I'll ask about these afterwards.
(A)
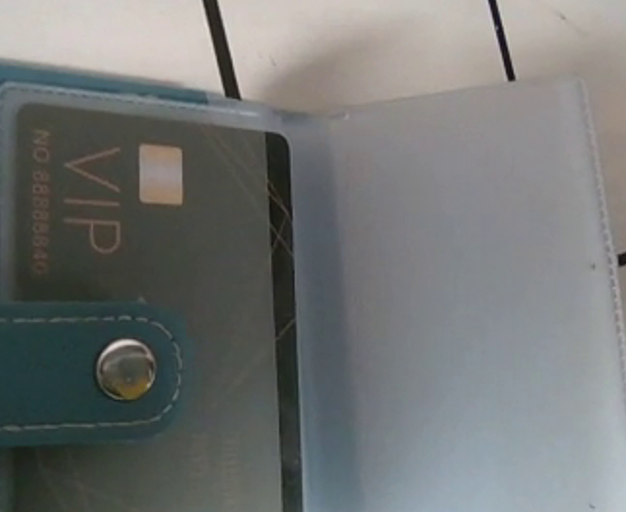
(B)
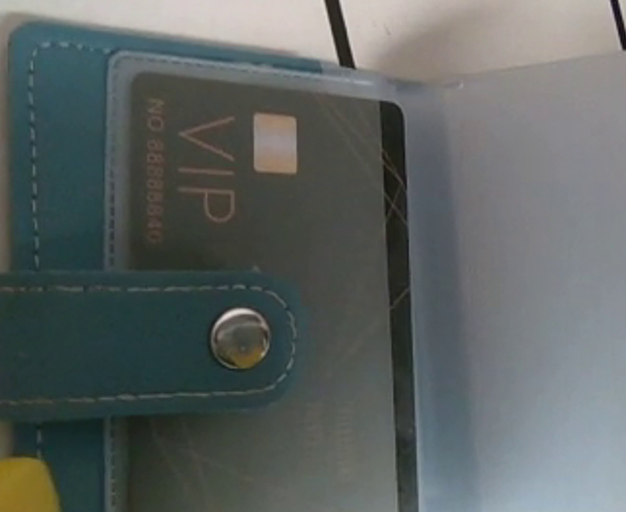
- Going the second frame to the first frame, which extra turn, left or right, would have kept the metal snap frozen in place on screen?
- Left
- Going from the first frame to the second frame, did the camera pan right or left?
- Left
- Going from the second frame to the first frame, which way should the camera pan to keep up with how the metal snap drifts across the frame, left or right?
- Left
